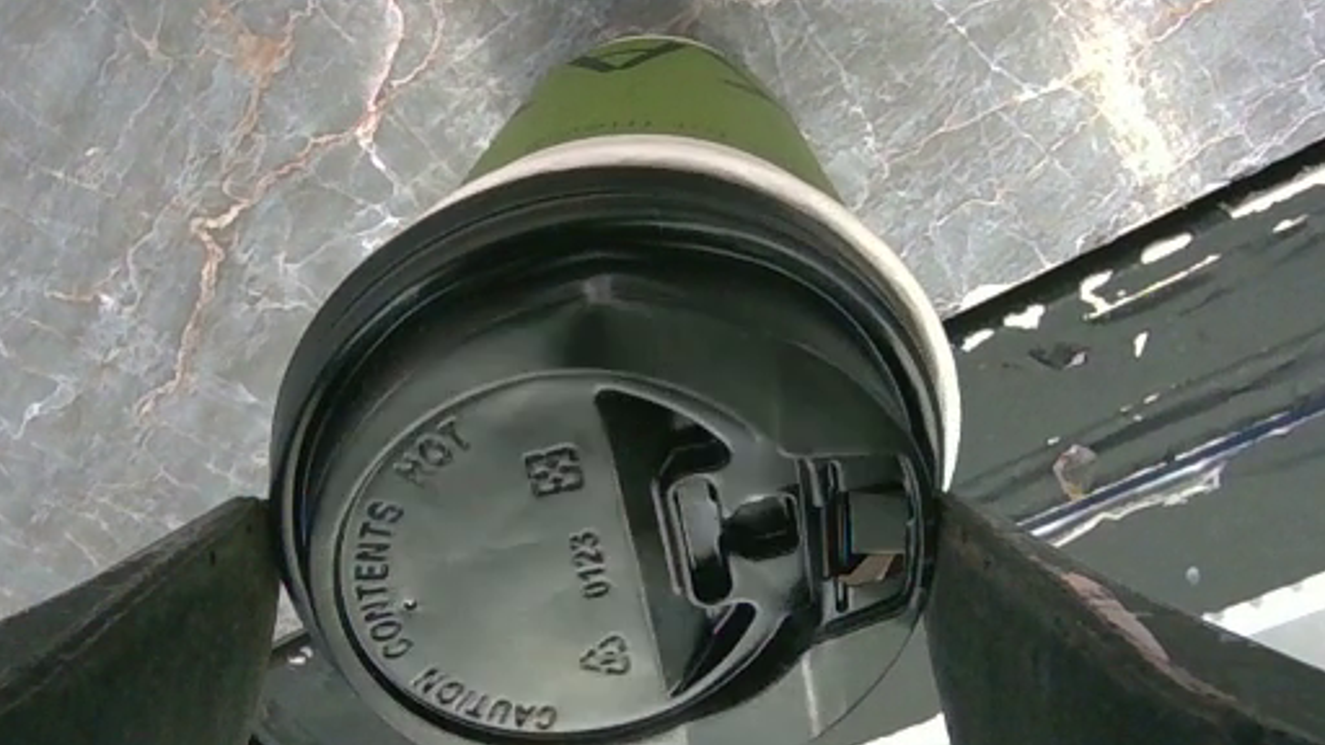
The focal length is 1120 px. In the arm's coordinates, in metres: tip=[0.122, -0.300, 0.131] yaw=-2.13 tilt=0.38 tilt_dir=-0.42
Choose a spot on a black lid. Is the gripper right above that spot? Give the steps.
Black lid: at (609, 412)
Going straight down, the gripper lands at: (593, 523)
Offset right in the image ≈ 0.002 m
Offset up in the image ≈ 0.025 m
Image right, in the arm's axes = (cos(yaw), sin(yaw)) = (cos(-2.13), sin(-2.13)) = (-0.531, -0.848)
Image up, in the arm's axes = (-sin(yaw), cos(yaw)) = (0.848, -0.531)
Move = offset right × image right + offset up × image up = 0.002 × (-0.531, -0.848) + 0.025 × (0.848, -0.531) = (0.020, -0.015) m
New position = tip + move = (0.122, -0.300) + (0.020, -0.015) = (0.142, -0.315) m
Length of the move = √(0.020² + (-0.015)²) = 0.025 m
Lined up (within 0.02 m)? 0.025 ≥ 0.02, so no
